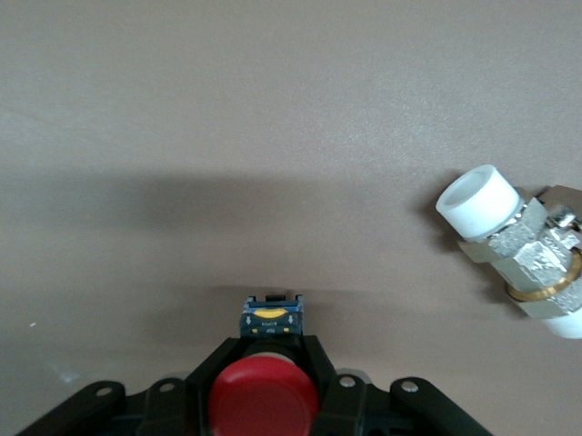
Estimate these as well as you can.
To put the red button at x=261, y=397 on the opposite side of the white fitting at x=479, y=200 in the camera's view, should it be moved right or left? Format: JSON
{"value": "right"}
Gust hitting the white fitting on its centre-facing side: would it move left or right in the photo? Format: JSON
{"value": "right"}
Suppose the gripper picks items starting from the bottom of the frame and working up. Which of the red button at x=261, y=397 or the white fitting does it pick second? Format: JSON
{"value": "the white fitting"}
